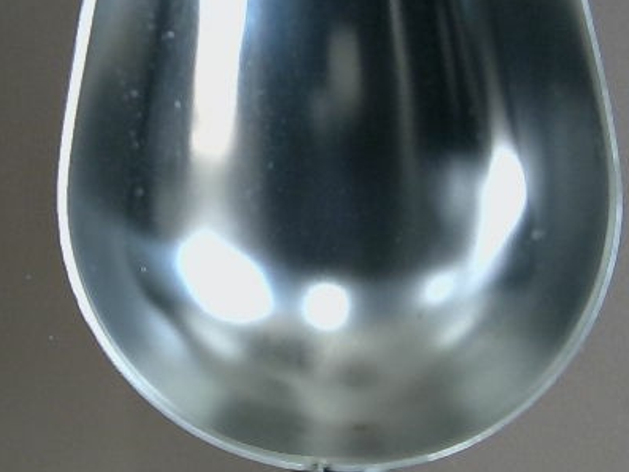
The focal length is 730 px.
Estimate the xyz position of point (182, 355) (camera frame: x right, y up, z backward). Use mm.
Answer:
(-27, -25, -149)

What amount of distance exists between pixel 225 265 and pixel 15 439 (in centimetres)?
12.3

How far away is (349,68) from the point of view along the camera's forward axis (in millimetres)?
161

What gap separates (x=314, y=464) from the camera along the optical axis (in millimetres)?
131

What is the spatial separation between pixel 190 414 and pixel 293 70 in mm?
76

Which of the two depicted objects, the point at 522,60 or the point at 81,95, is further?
the point at 522,60

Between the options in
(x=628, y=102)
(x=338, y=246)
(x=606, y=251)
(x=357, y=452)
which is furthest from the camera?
(x=628, y=102)

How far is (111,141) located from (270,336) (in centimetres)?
5.3

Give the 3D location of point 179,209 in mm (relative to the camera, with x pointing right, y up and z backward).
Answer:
(-29, 6, -154)

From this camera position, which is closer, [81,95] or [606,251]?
[81,95]

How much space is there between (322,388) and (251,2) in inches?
3.30

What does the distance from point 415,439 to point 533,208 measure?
0.060 m

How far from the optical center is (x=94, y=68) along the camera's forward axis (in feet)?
0.509

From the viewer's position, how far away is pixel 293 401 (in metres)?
0.146

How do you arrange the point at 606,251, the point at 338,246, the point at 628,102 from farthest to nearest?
the point at 628,102, the point at 606,251, the point at 338,246

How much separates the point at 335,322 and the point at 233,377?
0.080 ft

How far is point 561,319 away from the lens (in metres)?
0.167

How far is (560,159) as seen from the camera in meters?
0.177

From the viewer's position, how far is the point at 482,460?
233mm

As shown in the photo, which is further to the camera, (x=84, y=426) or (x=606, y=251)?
(x=84, y=426)

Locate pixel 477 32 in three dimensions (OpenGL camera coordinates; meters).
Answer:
(0.037, 0.046, -0.168)

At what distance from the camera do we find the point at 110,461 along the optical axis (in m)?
0.231

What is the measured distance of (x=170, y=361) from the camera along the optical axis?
0.148m
